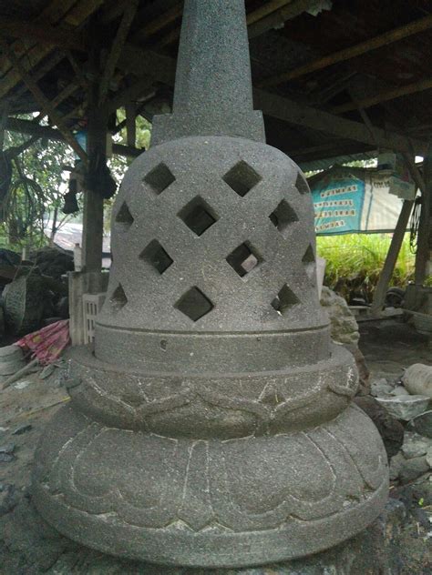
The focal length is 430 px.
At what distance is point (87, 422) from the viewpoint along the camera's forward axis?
1.58 meters

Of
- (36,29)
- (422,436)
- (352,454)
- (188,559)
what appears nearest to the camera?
(188,559)

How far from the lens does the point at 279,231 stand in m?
1.68

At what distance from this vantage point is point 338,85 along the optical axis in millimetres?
5863

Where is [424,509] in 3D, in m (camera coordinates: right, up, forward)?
(1.17, -1.25, 2.39)

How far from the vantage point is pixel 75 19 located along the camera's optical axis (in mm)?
4219

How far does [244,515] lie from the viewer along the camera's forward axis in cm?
127

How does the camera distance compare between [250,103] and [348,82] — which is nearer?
[250,103]

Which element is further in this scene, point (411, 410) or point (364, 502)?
point (411, 410)

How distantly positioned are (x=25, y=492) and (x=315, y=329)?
160 cm

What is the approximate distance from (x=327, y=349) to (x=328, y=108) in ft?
18.1

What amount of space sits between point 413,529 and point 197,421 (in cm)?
157

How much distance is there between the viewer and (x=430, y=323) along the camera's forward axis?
7.12 metres

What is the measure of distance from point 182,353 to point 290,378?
379 millimetres

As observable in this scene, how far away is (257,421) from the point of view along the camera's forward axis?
1393 mm

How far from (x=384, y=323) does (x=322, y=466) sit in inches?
270

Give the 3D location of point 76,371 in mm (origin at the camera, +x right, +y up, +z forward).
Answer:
(-528, -318, 1615)

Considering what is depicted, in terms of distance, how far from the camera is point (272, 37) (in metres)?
4.88

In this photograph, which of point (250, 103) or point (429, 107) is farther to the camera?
point (429, 107)

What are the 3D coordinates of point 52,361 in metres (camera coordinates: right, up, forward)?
(-1.92, -0.87, 5.03)

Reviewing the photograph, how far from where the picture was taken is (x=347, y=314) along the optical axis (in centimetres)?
443

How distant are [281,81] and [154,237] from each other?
4569 millimetres

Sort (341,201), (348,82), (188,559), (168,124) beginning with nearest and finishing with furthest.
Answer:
1. (188,559)
2. (168,124)
3. (348,82)
4. (341,201)
